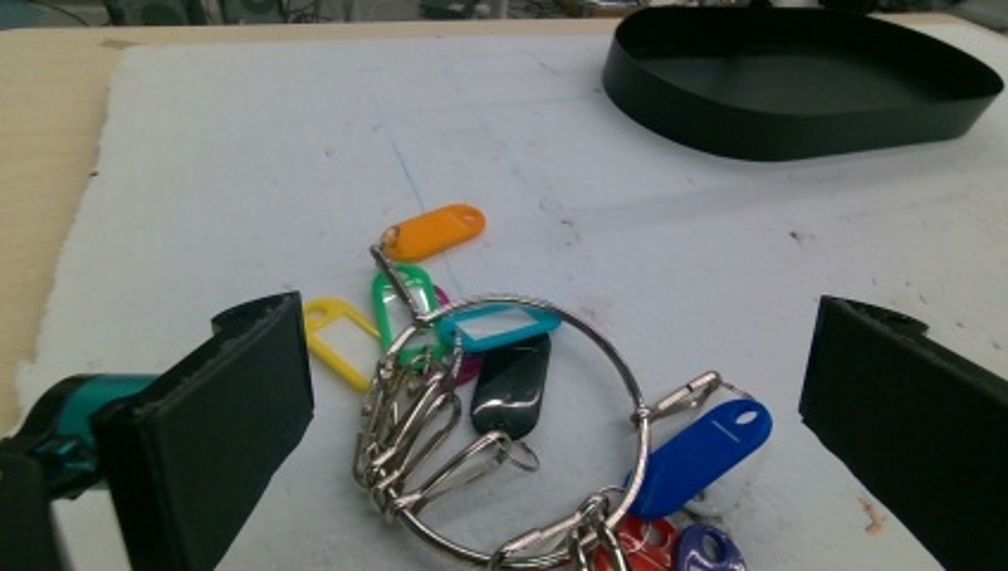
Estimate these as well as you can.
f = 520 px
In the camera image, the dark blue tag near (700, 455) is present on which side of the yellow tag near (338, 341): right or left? right
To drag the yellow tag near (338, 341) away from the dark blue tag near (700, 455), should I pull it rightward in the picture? no
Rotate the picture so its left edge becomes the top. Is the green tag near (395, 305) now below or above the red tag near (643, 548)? above
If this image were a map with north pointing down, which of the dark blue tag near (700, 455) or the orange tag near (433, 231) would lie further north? the dark blue tag
